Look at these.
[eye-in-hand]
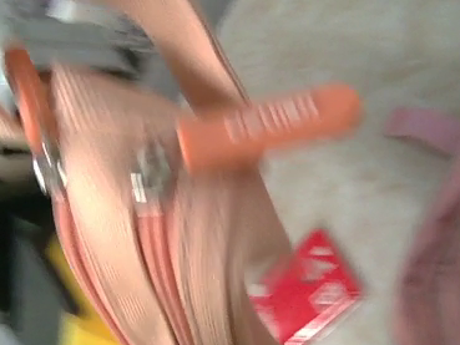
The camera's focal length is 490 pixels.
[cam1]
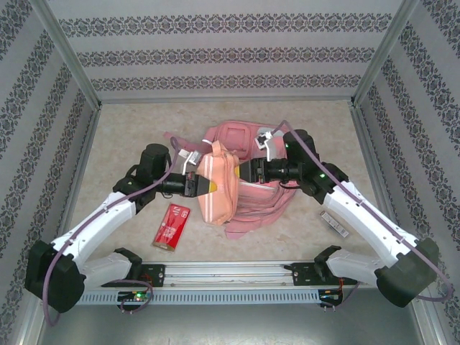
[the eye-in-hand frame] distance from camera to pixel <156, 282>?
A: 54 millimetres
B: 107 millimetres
B
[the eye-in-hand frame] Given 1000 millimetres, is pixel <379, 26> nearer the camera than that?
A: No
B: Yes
B
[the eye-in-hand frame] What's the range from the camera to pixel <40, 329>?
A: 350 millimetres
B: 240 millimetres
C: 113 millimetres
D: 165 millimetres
D
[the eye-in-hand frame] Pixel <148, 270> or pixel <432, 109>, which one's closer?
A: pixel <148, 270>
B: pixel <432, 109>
A
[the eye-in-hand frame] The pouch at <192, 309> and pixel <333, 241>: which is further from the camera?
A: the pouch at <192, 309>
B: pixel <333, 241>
B
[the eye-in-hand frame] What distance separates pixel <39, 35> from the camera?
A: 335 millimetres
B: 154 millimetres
B
